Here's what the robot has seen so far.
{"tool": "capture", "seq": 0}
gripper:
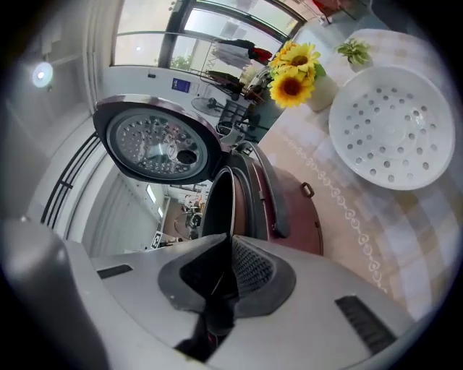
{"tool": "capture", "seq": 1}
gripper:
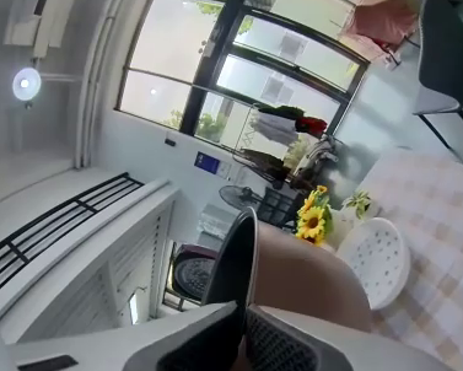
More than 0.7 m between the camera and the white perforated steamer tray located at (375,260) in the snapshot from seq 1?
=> No
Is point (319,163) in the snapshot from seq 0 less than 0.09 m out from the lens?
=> No
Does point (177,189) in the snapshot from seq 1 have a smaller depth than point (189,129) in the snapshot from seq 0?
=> No
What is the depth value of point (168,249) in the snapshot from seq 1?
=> 4.485 m
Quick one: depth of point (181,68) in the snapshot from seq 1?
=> 3.279 m
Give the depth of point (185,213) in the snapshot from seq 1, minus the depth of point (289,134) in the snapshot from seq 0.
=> 3.605 m
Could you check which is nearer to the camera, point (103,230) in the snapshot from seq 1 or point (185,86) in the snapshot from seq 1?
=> Point (103,230) in the snapshot from seq 1
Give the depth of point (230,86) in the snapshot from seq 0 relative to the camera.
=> 1.886 m
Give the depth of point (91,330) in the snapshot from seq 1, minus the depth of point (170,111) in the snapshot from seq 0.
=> 2.017 m
